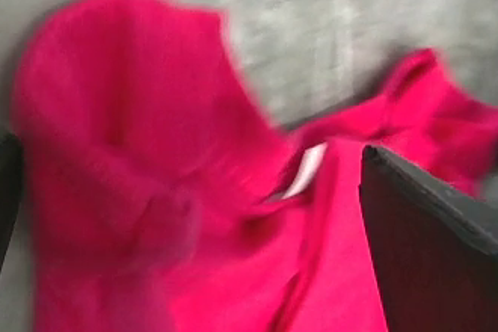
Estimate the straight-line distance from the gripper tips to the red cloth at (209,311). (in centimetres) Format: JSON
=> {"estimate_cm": 7.6}
